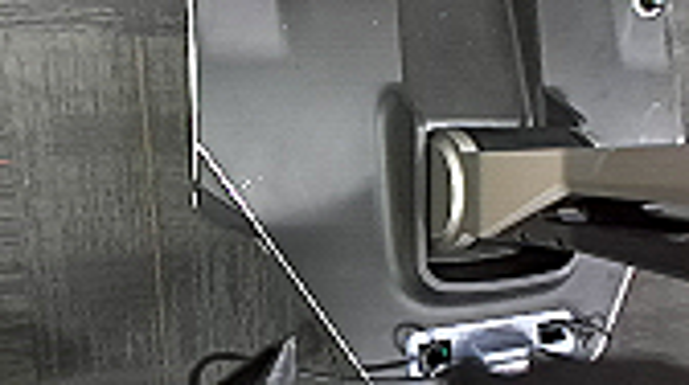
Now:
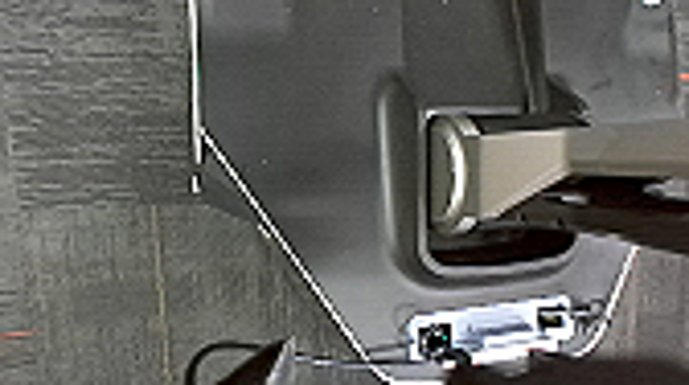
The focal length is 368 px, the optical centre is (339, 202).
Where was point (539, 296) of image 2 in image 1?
[539, 311]
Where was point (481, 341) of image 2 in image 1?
[481, 358]
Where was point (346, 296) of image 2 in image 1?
[344, 312]
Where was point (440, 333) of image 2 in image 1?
[440, 350]
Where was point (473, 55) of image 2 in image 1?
[470, 68]
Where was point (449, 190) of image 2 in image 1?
[448, 207]
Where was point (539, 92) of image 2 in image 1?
[536, 103]
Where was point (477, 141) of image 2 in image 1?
[476, 157]
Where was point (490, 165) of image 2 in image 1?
[488, 183]
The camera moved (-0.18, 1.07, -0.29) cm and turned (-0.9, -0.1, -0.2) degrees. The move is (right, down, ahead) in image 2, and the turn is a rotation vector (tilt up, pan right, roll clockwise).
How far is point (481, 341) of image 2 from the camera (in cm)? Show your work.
In image 1: (481, 358)
Lens distortion: small
With the camera's turn undone = (481, 358) rotated by (0.9, 0.1, 0.2) degrees = (480, 352)
Shift in y = 352 − 341 = 11 px
Pixels from centre = 352 − 202 = 150 px
Depth = (focal length × move down − pixels from centre × move ahead) / shift = (368 × 1.07 − 150 × (-0.29)) / 11 = (393.76 − (-43.5)) / 11 = 437.26 / 11 = 39.8 cm
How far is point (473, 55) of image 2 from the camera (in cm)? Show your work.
In image 1: (470, 68)
Lens distortion: small
With the camera's turn undone = (470, 68) rotated by (0.9, 0.1, 0.2) degrees = (472, 62)
Shift in y = 62 − 55 = 7 px, too small to triangulate
Depth ≈ 47.3 cm
